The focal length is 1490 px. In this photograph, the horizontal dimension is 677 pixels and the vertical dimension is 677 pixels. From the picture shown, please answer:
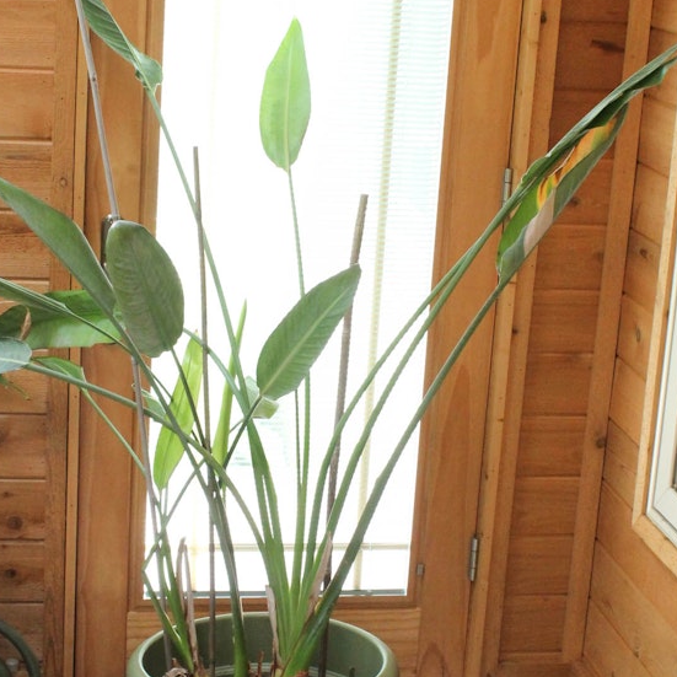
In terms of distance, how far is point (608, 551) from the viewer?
289cm

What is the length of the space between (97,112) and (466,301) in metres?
0.91

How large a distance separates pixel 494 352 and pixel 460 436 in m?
0.18

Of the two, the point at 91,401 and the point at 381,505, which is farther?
the point at 381,505

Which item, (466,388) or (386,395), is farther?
(466,388)

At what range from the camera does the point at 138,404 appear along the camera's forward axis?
7.34 ft

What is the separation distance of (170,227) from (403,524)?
2.45ft

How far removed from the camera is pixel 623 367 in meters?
2.85

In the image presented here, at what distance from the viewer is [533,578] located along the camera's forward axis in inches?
118

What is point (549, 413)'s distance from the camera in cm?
292

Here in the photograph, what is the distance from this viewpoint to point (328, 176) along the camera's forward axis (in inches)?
108

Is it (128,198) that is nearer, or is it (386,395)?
(386,395)

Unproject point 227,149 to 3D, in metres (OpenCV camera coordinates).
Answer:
(-0.20, -0.34, 2.70)

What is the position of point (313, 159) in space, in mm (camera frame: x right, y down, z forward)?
(-45, -327, 2740)

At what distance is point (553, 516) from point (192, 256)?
894 millimetres

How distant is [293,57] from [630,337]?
887 millimetres

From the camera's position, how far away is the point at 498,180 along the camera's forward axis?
2799mm

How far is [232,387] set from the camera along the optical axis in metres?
2.23

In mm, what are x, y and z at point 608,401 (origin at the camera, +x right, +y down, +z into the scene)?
(526, 122, 2907)

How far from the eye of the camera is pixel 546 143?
2764 millimetres

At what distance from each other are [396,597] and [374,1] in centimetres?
115
